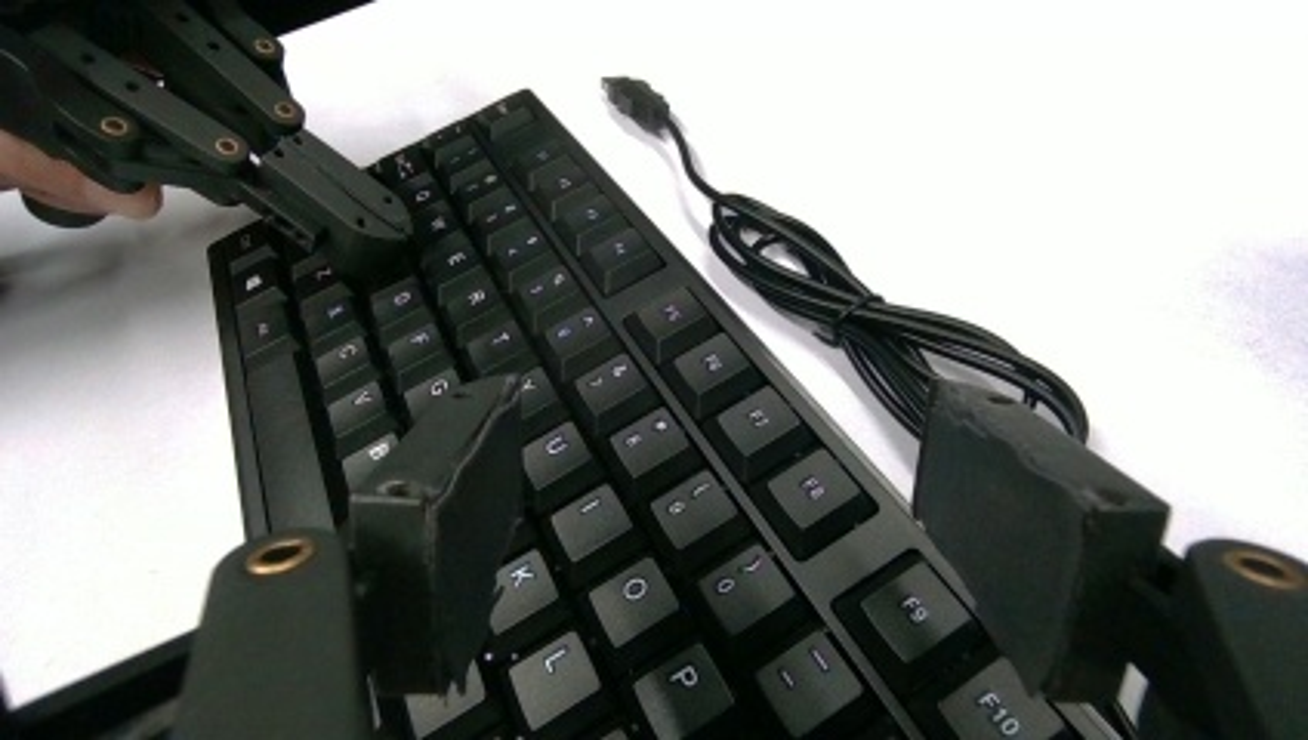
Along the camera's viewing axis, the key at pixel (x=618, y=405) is 15.3cm out.
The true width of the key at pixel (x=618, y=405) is 1.6cm.
